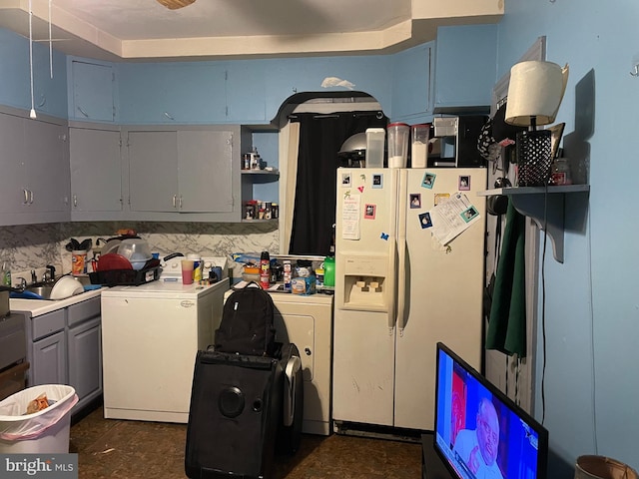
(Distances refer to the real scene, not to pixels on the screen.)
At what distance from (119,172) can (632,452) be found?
3.46 meters

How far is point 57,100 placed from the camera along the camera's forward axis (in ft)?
10.5

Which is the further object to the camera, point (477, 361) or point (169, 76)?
point (169, 76)

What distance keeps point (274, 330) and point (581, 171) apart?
6.12ft

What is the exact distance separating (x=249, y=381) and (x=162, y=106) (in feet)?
7.11

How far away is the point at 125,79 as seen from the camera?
3.45 metres

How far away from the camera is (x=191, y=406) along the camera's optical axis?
8.21ft

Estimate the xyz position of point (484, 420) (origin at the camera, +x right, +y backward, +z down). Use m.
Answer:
(0.52, -1.44, 0.57)

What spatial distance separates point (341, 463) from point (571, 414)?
1606 mm

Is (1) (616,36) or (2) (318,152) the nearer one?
(1) (616,36)

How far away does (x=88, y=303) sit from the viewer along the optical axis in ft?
10.0

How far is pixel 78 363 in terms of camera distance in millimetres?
2977

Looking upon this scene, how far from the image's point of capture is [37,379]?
2.67 meters

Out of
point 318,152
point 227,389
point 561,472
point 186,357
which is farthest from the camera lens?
point 318,152

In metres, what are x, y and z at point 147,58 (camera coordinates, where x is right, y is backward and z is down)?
(-1.25, -3.33, -1.31)

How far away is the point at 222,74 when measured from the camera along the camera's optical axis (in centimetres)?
338

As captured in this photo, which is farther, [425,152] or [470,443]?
[425,152]

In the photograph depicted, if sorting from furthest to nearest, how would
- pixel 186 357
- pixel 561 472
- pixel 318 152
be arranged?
1. pixel 318 152
2. pixel 186 357
3. pixel 561 472

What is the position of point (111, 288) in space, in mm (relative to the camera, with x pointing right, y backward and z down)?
(-1418, -3129, 337)

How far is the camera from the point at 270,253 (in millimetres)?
3756

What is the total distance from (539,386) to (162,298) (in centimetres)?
225

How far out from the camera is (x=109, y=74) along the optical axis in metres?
3.43

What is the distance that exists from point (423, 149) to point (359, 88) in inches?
31.2
